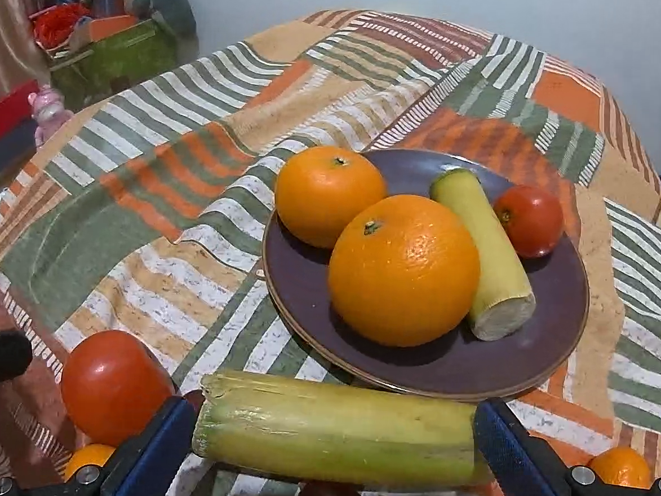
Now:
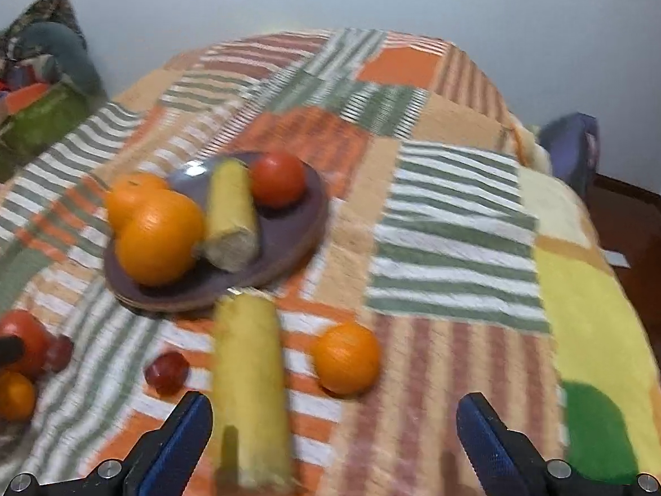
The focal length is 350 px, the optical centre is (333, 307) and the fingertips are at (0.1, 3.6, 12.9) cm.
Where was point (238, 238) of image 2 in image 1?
[519, 304]
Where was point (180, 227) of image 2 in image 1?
[467, 271]
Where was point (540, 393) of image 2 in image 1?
out of view
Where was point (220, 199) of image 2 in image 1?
[485, 235]
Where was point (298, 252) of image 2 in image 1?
[575, 340]
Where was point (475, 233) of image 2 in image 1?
out of view
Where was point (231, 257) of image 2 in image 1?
[495, 322]
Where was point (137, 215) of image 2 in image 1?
[381, 225]
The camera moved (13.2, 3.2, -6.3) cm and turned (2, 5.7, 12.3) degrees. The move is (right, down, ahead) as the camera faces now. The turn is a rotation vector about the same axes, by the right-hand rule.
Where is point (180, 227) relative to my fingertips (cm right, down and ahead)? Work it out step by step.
Match in image 1: (467, 271)
Lens distortion: too large to triangulate
Depth by eye ≈ 19.9 cm
Right of the camera ≈ -9.6 cm
Down from the camera ≈ -5.0 cm
Offset = (right, down, depth) - fingertips = (-9.6, -5.0, 19.9) - (0.1, 3.6, 12.9) = (-9.7, -8.6, 7.0) cm
Between the fingers? no
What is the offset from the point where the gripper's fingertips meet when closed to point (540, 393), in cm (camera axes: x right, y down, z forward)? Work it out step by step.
Match in image 1: out of view, so can't triangulate
Depth by eye ≈ 17.3 cm
Right of the camera ≈ 12.1 cm
Down from the camera ≈ 5.0 cm
Offset = (right, down, depth) - fingertips = (12.1, 5.0, 17.3) - (0.1, 3.6, 12.9) = (12.0, 1.4, 4.4) cm
Between the fingers? no
